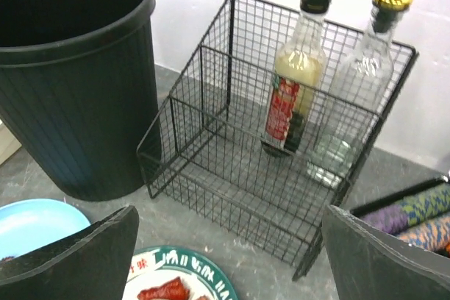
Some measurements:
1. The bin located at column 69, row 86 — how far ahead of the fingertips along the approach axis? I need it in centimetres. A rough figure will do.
19 cm
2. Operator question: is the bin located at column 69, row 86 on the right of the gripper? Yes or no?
no
